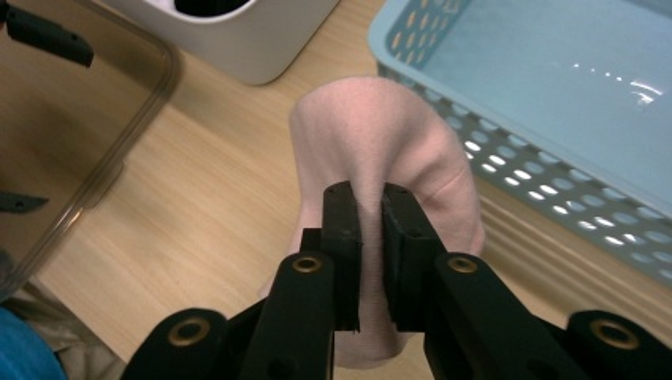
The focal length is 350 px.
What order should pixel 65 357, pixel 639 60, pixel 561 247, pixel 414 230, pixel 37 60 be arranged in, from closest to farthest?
pixel 414 230 < pixel 561 247 < pixel 639 60 < pixel 65 357 < pixel 37 60

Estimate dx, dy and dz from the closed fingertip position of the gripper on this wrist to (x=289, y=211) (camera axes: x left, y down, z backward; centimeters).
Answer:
(4.0, 0.8, -12.3)

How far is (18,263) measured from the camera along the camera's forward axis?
24.6cm

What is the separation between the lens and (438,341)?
70 millimetres

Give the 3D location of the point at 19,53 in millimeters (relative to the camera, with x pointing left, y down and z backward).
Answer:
(274, -119, -298)

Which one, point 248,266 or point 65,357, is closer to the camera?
point 248,266

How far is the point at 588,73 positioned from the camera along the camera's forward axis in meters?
0.233

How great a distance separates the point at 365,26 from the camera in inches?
10.43

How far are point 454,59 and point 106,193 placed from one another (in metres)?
0.273

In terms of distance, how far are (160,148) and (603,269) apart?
1.009ft

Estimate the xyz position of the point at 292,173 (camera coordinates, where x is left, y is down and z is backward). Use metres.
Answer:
(0.030, -0.011, -0.242)

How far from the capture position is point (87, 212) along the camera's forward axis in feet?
0.829

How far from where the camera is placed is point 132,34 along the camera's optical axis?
0.289 metres

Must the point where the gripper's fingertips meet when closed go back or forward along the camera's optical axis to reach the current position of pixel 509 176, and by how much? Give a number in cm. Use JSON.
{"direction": "forward", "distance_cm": 8.4}

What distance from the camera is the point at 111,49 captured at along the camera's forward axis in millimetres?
288

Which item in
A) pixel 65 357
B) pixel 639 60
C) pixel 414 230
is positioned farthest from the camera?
pixel 65 357

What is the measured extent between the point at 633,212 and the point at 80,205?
337mm

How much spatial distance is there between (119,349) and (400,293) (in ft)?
0.754

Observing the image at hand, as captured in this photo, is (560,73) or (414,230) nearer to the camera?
(414,230)

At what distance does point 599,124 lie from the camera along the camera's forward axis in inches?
8.83

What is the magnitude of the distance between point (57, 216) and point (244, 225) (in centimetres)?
14.4

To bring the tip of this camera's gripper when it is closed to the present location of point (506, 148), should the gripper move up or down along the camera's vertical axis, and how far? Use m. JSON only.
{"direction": "up", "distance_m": 0.027}

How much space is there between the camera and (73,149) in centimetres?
26.7

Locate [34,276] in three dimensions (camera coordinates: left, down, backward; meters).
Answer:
(0.215, 0.062, -0.244)

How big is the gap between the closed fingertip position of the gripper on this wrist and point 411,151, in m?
0.025

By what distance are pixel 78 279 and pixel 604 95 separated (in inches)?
15.05
